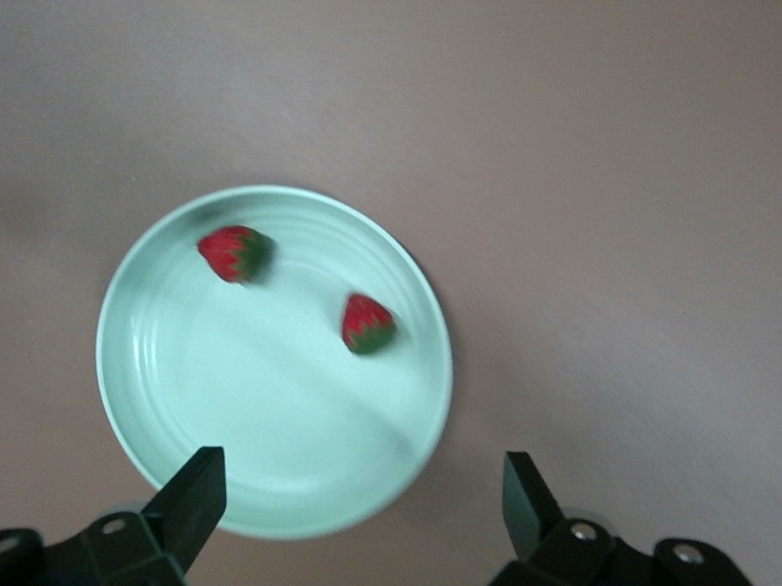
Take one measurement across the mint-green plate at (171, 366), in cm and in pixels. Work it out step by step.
Real size: about 19.9 cm
Edge pixels: (120, 266), (430, 455)
Size in pixels = sqrt((430 - 120)^2 + (455 - 266)^2) = 363 px
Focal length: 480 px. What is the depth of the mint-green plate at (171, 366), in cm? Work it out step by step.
Depth = focal length * real size / size in pixels = 480 * 19.9 / 363 = 26.3 cm
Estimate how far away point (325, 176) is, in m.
0.273
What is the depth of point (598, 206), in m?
0.268
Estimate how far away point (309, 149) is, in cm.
27.1
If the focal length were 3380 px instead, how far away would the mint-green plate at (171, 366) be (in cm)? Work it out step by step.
Depth = focal length * real size / size in pixels = 3380 * 19.9 / 363 = 185.3 cm
